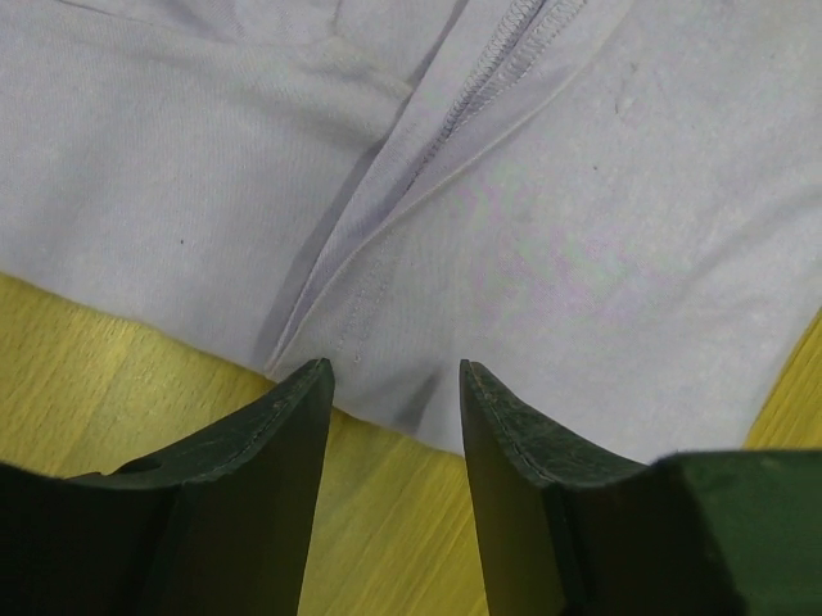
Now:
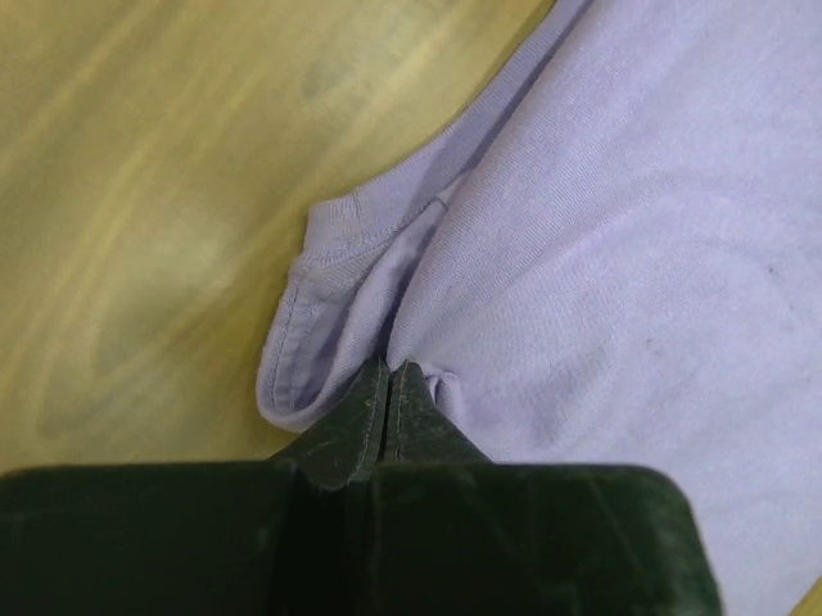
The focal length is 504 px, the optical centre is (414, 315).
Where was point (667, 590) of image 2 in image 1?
on the gripper
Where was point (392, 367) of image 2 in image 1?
on the gripper
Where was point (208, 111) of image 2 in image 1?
out of view
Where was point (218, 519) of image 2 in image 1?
on the gripper
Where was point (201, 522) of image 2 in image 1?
on the gripper
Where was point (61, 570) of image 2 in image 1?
on the gripper
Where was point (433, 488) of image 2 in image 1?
on the gripper
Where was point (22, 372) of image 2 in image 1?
out of view
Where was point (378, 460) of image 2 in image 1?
on the gripper
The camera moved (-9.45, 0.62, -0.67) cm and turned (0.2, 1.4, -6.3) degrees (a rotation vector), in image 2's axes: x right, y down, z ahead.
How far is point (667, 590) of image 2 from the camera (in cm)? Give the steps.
Match in image 1: it moves with the camera, so can't triangulate
Estimated depth ≈ 2.8 cm
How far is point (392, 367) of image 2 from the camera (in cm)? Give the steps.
Match in image 1: it moves with the camera, so can't triangulate
Estimated depth ≈ 13.5 cm
